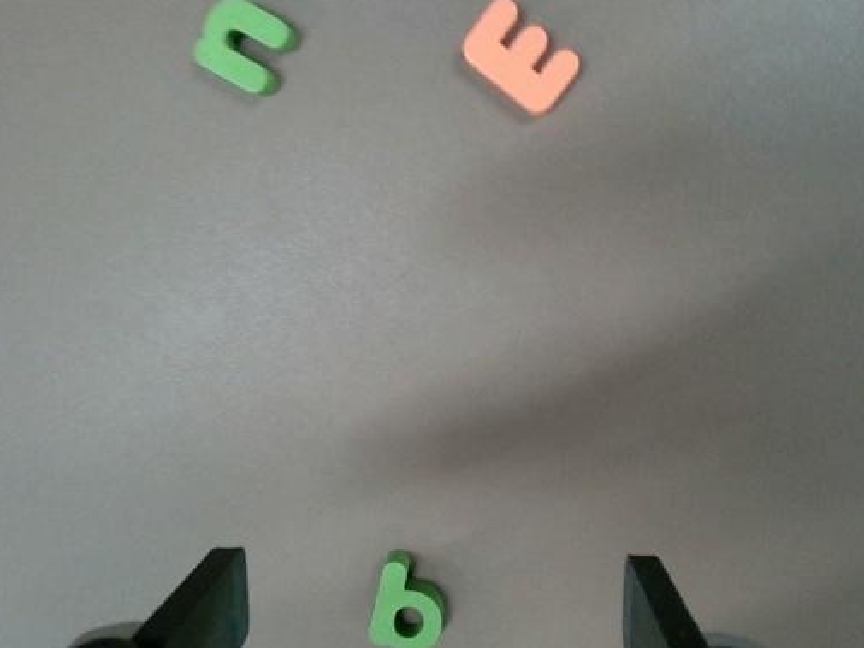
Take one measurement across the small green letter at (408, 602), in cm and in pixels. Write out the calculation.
Physical size ~ 2.3 cm
Opposite edges: (378, 596), (443, 610)
Size in pixels = sqrt((443 - 378)**2 + (610 - 596)**2) = 66 px
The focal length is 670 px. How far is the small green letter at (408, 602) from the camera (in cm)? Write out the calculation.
Distance from the camera = focal length * physical size / size in pixels = 670 * 2.3 / 66 = 23.3 cm
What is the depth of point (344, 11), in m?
0.201
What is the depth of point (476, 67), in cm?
19.5
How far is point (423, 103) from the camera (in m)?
0.205
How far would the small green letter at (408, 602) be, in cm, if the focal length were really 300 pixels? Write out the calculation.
Distance from the camera = focal length * physical size / size in pixels = 300 * 2.3 / 66 = 10.5 cm
